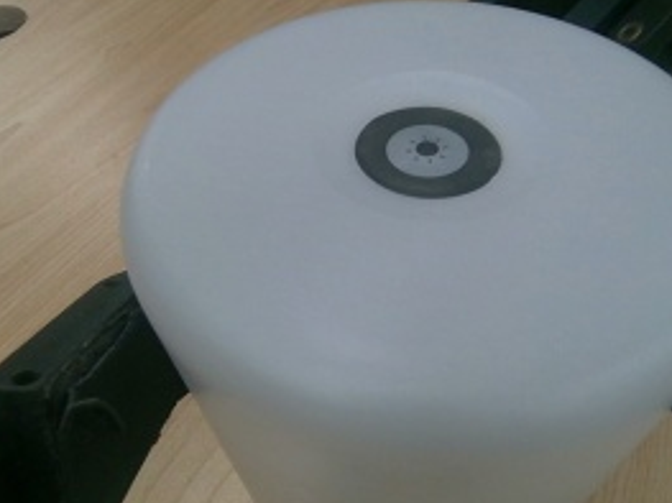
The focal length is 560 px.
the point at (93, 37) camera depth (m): 0.34
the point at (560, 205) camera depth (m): 0.06
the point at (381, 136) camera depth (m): 0.07
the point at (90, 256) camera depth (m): 0.22
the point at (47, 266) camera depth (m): 0.22
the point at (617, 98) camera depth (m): 0.07
